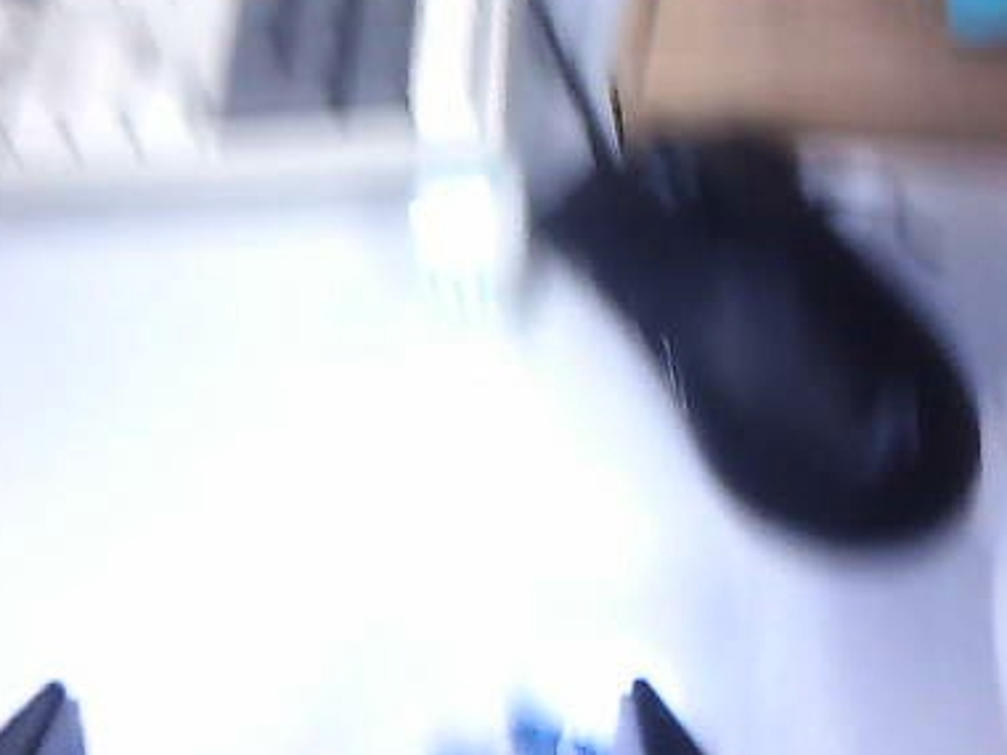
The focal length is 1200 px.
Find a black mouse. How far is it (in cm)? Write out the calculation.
Pixel: (780, 348)
Edges: (641, 146), (923, 537)
Size in pixels = √((923 − 641)² + (537 − 146)²) = 482 px
Physical size ≈ 11.3 cm
Distance from the camera = focal length × physical size / size in pixels = 1200 × 11.3 / 482 = 28.1 cm
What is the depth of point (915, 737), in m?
0.25
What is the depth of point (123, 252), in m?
0.36
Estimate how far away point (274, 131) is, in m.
0.33
